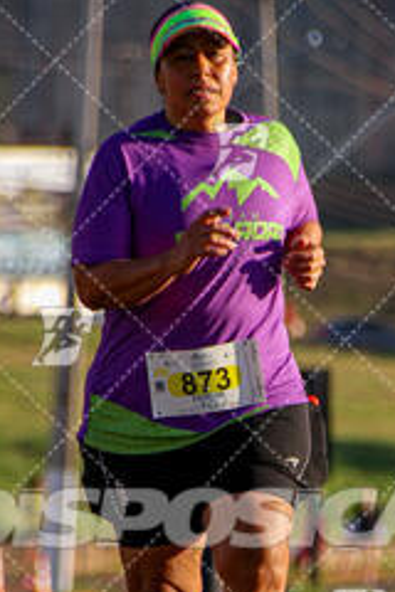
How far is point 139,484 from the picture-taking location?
532 cm

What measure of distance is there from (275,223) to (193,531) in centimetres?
82

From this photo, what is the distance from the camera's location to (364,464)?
47638 millimetres

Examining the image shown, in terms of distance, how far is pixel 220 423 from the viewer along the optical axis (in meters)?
5.29

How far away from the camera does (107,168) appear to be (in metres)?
5.31

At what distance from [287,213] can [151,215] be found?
352mm

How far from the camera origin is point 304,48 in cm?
4818

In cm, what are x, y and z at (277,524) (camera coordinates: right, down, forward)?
(21, 59, 534)

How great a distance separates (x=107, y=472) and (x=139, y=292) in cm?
49

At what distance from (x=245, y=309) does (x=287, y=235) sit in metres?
0.22

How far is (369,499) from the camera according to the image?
6.48m

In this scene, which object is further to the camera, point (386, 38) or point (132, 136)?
point (386, 38)

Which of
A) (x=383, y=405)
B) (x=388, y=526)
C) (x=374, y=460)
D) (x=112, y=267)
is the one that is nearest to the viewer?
(x=112, y=267)

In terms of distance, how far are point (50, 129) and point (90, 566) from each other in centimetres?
2539

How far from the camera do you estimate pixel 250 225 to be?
5.28m

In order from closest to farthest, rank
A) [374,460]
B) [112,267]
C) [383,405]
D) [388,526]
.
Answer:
[112,267] → [388,526] → [374,460] → [383,405]

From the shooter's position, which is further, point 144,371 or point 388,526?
point 388,526

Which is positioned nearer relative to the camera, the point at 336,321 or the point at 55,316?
the point at 55,316

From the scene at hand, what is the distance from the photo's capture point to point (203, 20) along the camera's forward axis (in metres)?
5.21

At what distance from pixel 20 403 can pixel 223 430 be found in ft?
171

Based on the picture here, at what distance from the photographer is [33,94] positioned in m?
58.3

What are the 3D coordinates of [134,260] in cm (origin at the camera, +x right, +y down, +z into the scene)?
(-16, -9, 524)

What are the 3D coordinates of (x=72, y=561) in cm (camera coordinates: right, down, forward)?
(-187, 399, 3110)
